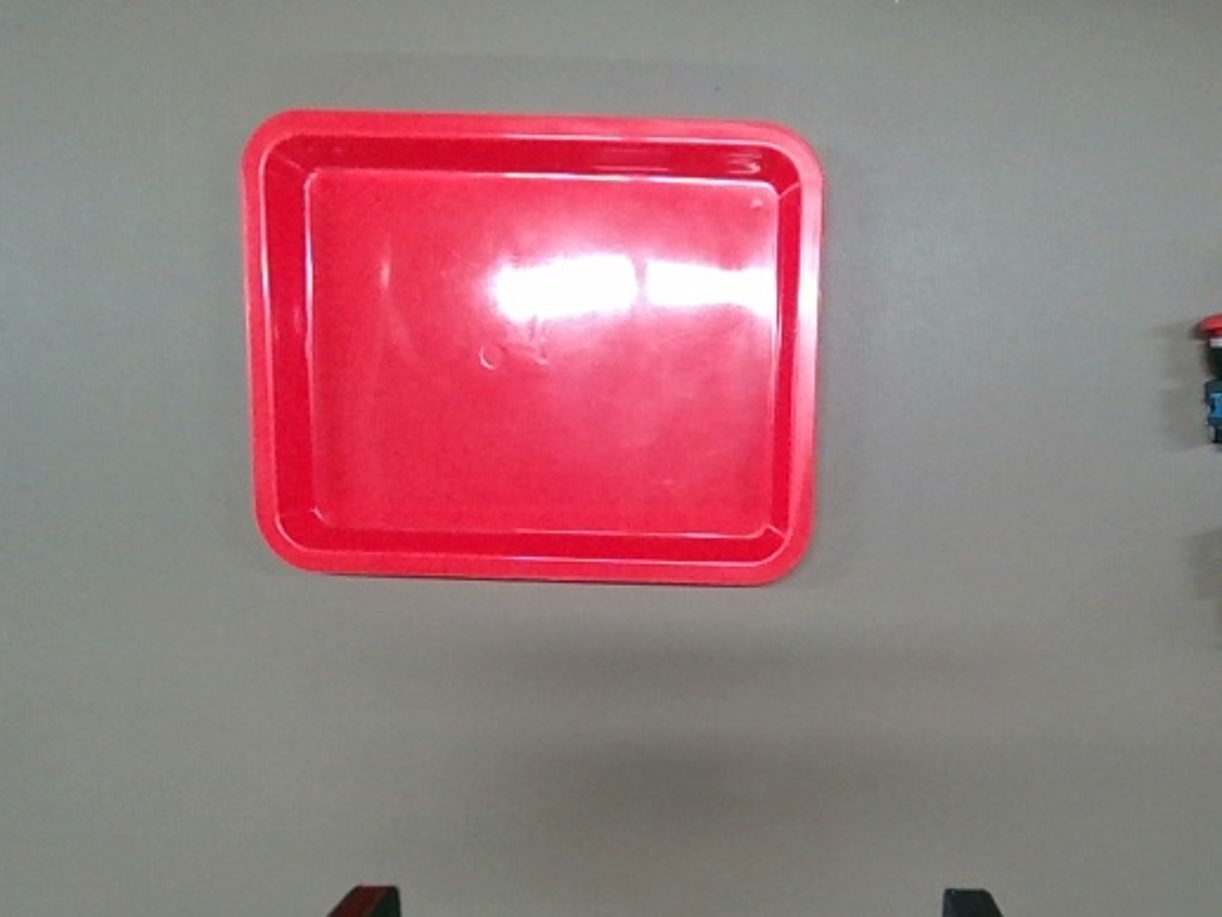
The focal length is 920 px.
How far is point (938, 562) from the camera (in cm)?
58.0
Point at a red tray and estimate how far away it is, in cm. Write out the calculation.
Pixel: (531, 328)
Edges: (252, 340), (813, 355)
Apparent size = √((813 − 252)² + (355 − 340)²) = 561 px
Real size ≈ 32.8 cm
Distance = focal length × real size / apparent size = 920 × 32.8 / 561 = 53.8 cm
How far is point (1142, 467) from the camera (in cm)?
57.2
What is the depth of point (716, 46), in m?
0.54
